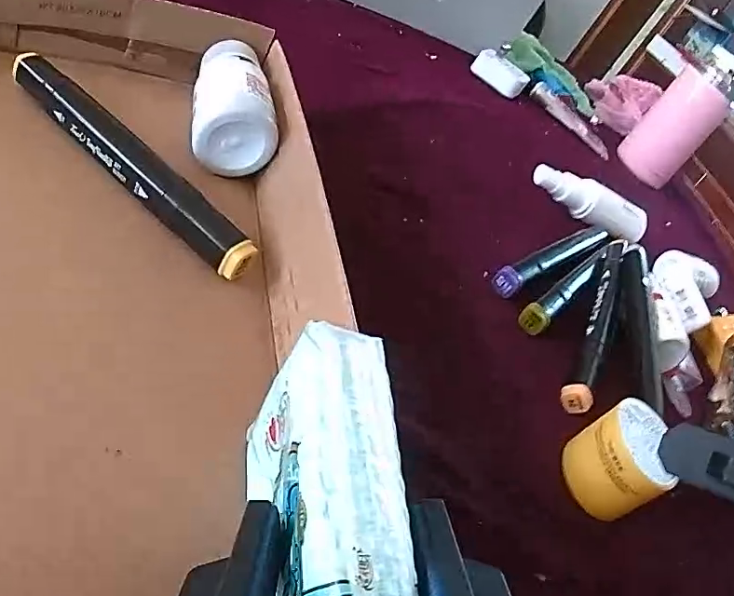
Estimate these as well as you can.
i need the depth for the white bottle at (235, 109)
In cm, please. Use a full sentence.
In this image, the depth of the white bottle at (235, 109) is roughly 20.1 cm.
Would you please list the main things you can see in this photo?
I can see a cardboard box, several markers, some white bottles, a white and teal packet, a yellow container, a pink tumbler and a maroon cloth.
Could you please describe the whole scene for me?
The view looks down on a cardboard box beside a dark maroon cloth, with a black marker and a white bottle inside the box. A gripper at the bottom has a white and teal packet between its jaws. More markers, bottles, a yellow container and a pink tumbler are spread over the cloth on the right.
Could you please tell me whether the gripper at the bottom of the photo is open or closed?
Its jaws are apart, with a packet between them, so it is not fully closed.
